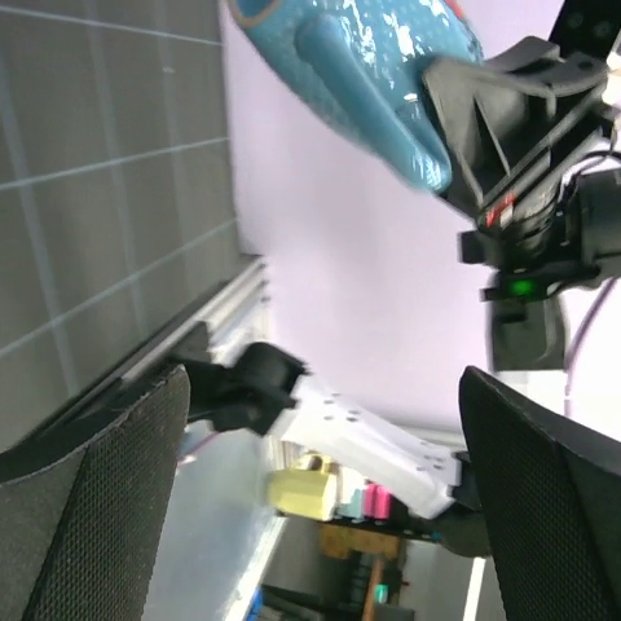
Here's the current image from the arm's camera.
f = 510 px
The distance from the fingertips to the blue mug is 13 cm.
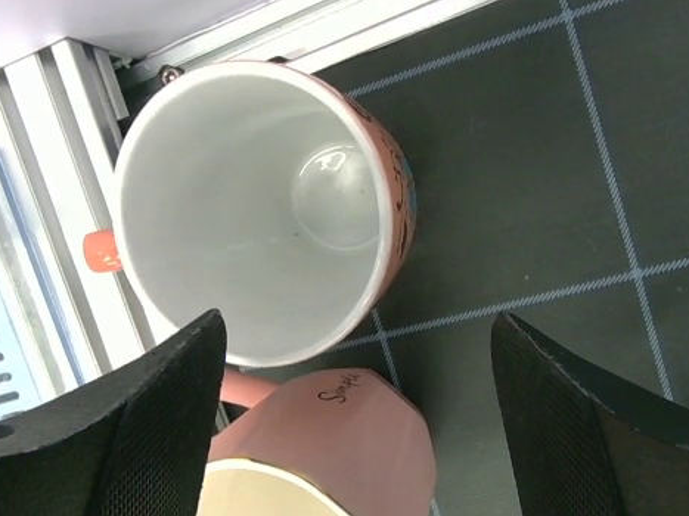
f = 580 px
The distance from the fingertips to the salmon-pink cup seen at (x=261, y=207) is 9 cm.
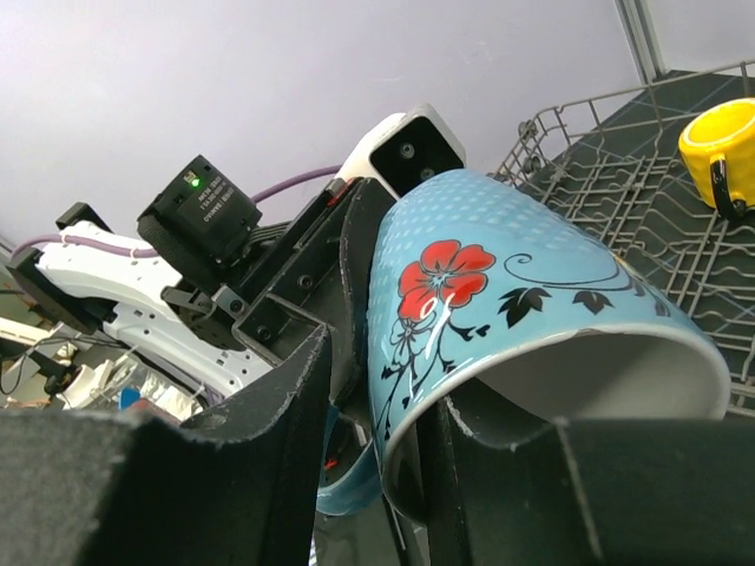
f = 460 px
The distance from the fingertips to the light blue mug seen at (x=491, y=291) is 6 cm.
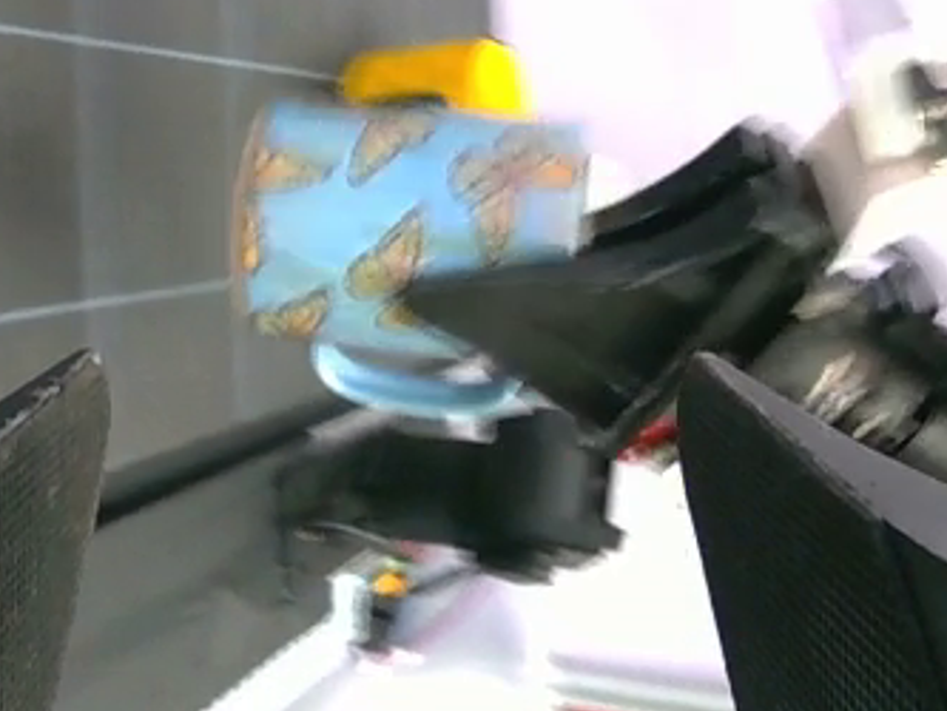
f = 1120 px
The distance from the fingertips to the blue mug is 21 cm.
